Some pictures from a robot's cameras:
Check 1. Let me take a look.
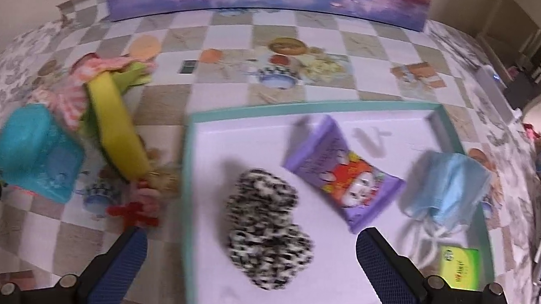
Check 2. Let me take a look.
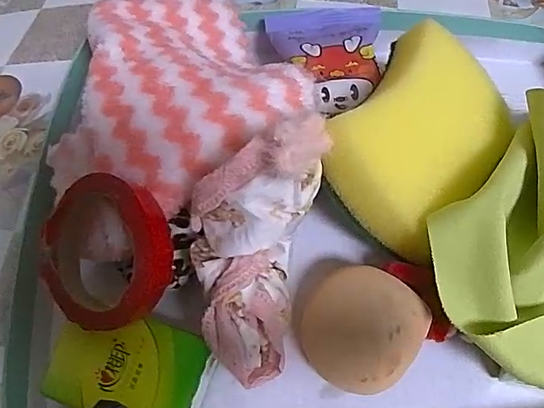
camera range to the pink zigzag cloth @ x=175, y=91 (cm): 18.3
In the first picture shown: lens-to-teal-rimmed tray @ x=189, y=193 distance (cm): 20.1
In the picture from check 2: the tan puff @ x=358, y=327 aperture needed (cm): 4.9
